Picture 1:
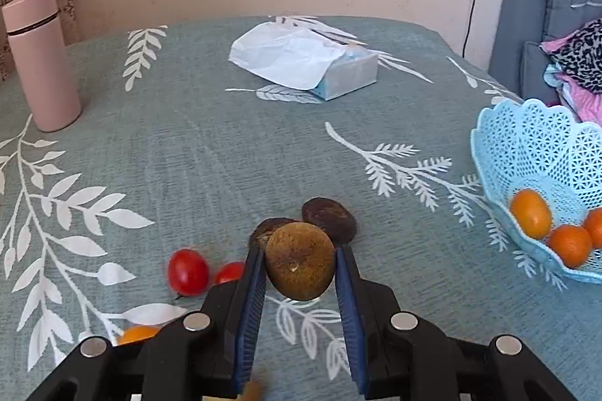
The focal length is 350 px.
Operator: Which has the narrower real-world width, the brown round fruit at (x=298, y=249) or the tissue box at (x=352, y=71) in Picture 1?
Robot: brown round fruit
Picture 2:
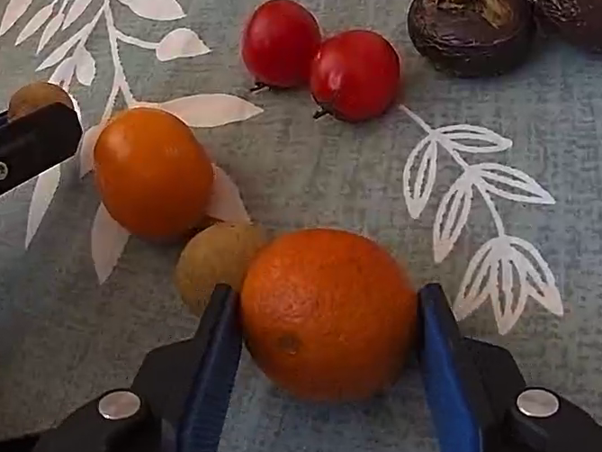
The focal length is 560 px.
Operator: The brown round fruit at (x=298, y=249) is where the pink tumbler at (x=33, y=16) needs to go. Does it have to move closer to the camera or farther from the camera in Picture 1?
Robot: closer
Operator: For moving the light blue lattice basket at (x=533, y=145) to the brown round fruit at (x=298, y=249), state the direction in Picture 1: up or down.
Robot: down
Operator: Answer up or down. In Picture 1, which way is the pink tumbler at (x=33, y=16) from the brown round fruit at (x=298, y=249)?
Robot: up
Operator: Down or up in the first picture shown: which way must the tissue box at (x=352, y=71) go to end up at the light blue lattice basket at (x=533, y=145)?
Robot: down
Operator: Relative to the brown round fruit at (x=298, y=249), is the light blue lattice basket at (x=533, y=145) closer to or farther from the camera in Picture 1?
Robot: farther
